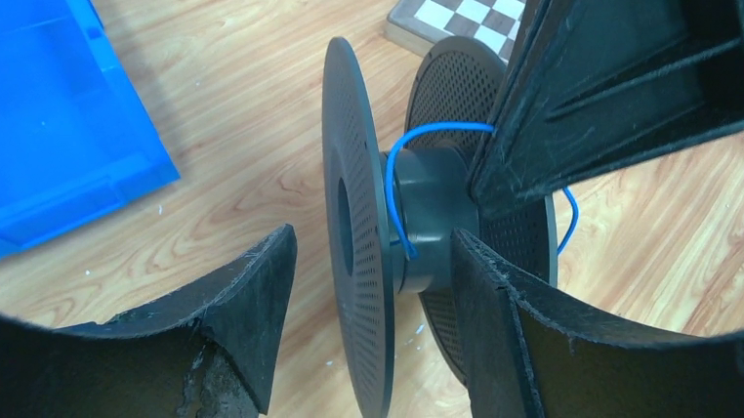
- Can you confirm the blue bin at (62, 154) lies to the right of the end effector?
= Nope.
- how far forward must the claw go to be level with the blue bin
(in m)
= 0.148
